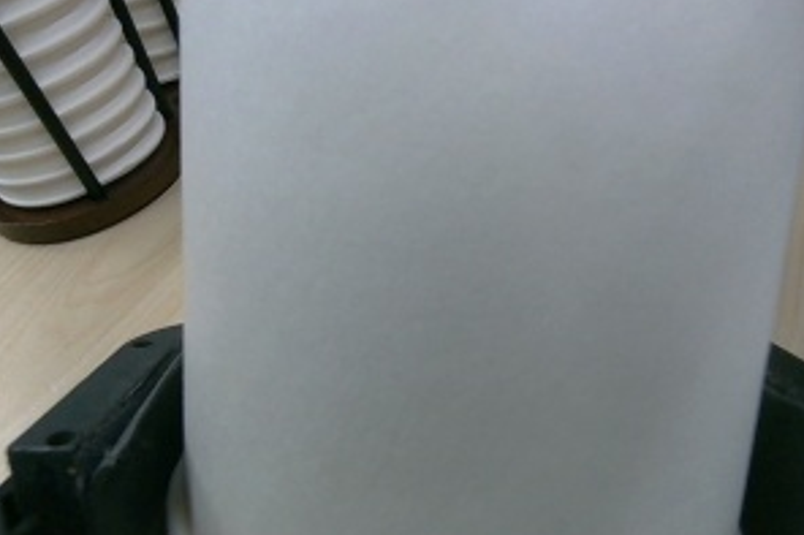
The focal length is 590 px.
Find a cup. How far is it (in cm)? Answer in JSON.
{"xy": [495, 281], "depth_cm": 5.3}
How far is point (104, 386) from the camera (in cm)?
7.6
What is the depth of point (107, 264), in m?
0.25
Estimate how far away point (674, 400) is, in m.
0.06
